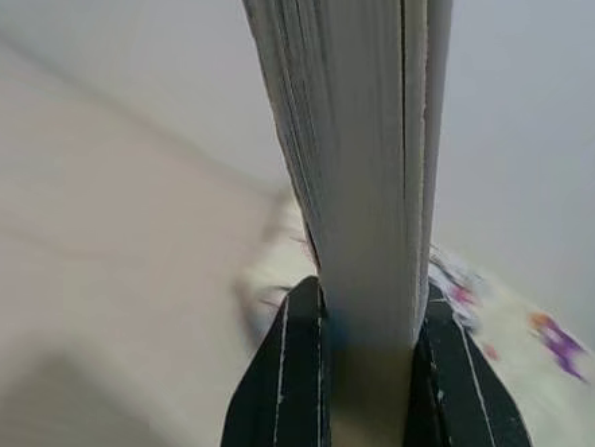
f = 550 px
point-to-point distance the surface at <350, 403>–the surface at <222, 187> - 78.1 cm
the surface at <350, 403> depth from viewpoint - 8.7 cm
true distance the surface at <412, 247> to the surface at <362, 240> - 0.7 cm
